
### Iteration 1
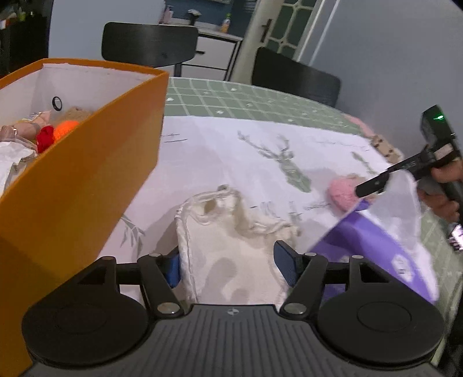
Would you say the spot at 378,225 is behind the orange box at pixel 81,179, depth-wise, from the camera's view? yes
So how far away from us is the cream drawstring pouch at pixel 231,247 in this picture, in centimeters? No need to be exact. approx. 19 cm
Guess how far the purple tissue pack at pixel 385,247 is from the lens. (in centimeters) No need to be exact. approx. 14 cm

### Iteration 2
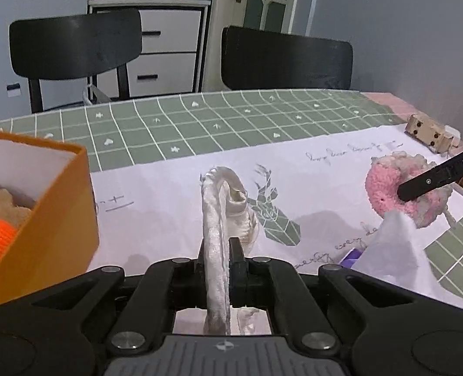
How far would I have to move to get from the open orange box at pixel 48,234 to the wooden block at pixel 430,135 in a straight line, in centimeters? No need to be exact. approx. 74 cm
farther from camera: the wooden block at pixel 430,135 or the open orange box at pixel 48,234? the wooden block
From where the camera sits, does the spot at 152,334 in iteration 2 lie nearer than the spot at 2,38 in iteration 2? yes

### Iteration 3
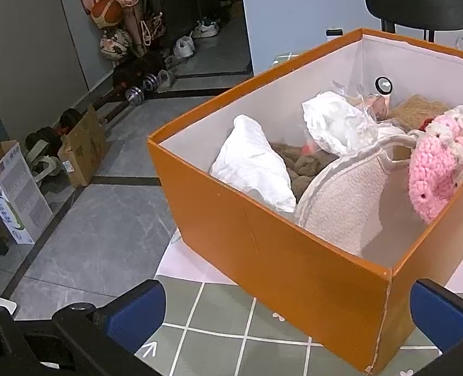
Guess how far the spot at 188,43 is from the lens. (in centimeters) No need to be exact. approx. 291 cm
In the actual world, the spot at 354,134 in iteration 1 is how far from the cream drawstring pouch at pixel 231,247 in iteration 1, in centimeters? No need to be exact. approx. 64 cm
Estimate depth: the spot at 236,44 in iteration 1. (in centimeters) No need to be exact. approx. 162 cm
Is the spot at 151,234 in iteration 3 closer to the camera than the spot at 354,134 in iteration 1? no
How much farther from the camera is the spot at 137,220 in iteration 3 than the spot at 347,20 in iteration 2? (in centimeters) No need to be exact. 53 cm
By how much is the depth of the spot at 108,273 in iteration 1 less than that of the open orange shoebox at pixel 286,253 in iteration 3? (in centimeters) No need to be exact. 15 cm
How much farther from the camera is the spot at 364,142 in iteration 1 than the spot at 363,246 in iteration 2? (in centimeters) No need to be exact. 24 cm
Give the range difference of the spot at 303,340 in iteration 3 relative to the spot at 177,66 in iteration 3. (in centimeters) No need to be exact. approx. -253 cm
